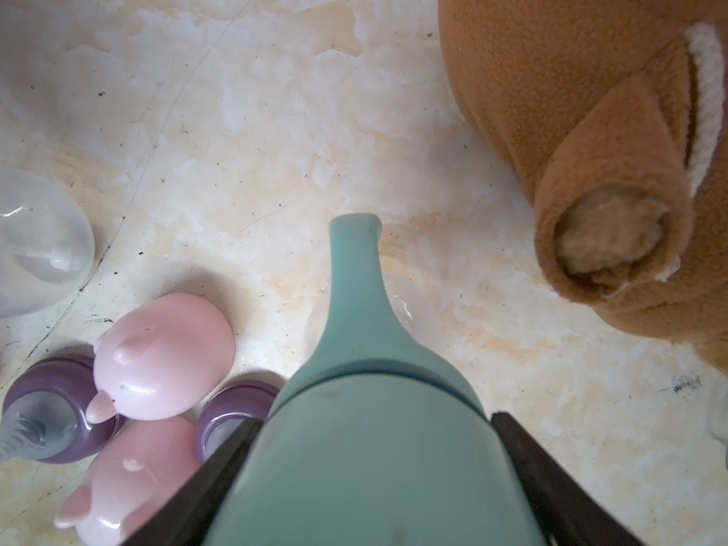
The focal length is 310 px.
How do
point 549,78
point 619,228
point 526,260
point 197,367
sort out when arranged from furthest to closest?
point 526,260 > point 197,367 > point 549,78 > point 619,228

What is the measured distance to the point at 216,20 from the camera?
0.19 m

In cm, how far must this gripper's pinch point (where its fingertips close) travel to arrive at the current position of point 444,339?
12.8

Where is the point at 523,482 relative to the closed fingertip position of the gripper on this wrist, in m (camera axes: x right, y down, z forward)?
(0.036, -0.001, -0.021)

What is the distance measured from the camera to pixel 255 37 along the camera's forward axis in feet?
0.61

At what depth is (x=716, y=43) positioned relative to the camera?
9.8 cm

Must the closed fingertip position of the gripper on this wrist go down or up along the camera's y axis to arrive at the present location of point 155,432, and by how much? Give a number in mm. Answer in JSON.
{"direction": "down", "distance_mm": 48}

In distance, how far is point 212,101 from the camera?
7.61 inches

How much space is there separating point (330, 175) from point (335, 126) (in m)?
0.03

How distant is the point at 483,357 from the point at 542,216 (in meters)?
0.14

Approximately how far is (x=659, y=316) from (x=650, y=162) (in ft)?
0.28

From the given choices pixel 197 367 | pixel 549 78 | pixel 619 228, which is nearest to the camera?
pixel 619 228

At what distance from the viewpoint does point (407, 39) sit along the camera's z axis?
0.18 metres

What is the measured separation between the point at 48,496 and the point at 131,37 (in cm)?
30.4

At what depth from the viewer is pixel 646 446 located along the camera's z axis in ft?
0.72

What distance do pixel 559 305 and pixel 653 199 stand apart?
0.473 ft

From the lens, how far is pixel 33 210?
0.668 ft

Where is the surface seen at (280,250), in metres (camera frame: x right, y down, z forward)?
(-0.056, -0.014, 0.206)

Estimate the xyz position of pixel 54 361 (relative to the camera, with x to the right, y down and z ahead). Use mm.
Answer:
(-202, 54, 207)

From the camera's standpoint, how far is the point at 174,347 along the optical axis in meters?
0.17

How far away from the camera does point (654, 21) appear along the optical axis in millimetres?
98

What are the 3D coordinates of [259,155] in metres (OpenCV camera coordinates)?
(-0.067, -0.070, 0.197)

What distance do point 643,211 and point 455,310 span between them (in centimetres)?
13.4

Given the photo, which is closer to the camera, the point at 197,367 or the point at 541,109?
the point at 541,109

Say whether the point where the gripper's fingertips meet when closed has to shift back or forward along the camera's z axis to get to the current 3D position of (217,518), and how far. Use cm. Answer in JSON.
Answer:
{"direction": "back", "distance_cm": 3.1}

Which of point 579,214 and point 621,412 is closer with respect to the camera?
point 579,214

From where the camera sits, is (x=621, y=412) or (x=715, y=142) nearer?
(x=715, y=142)
